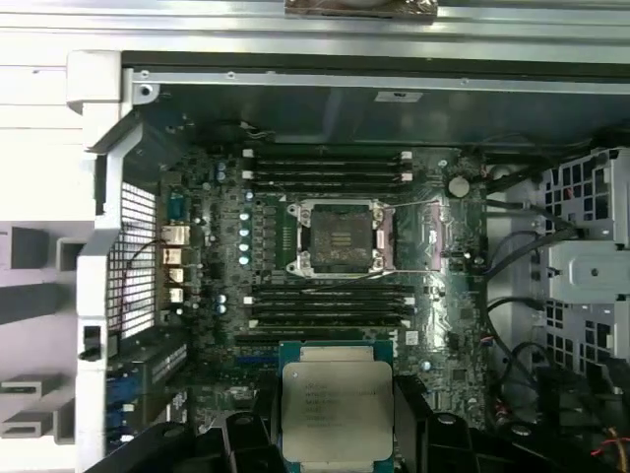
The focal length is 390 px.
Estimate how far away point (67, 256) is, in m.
0.35
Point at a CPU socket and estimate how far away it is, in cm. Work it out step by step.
Position in the image: (345, 234)
Endpoints: (296, 238), (393, 238)
Apparent span = 393 - 296 = 97 px
Physical span ≈ 9.2 cm
Distance from the camera = focal length × physical span / apparent span = 390 × 9.2 / 97 = 37.0 cm
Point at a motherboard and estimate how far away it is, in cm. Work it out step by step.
Position in the image: (296, 243)
Endpoints: (164, 288), (484, 283)
Apparent span = √((484 - 164)² + (288 - 283)²) = 320 px
Physical span ≈ 30.4 cm
Distance from the camera = focal length × physical span / apparent span = 390 × 30.4 / 320 = 37.0 cm
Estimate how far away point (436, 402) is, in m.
0.38
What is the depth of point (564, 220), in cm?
36.2
